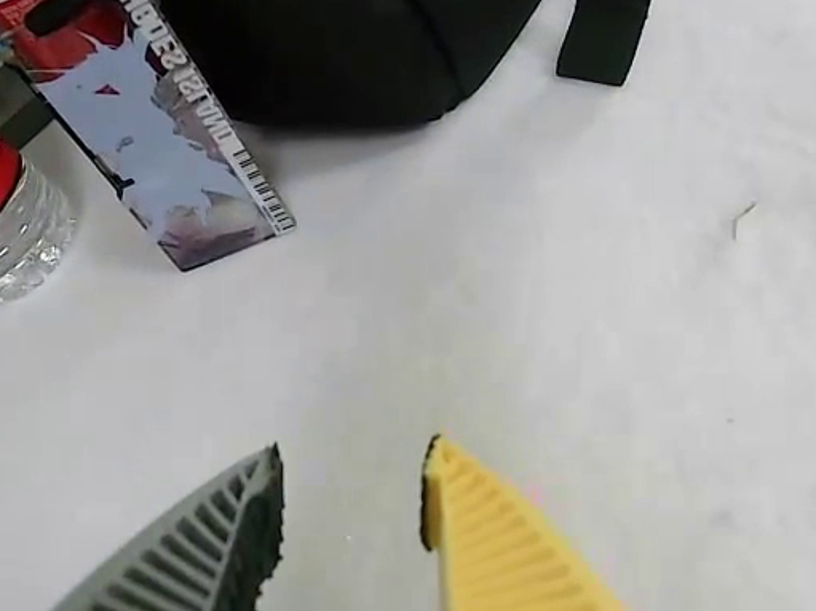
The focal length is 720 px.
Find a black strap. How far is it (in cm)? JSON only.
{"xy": [601, 45], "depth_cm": 24.9}
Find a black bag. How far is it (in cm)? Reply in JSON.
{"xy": [310, 37], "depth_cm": 25.1}
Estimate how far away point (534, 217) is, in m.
0.229
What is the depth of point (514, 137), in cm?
25.0
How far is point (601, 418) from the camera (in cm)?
18.8
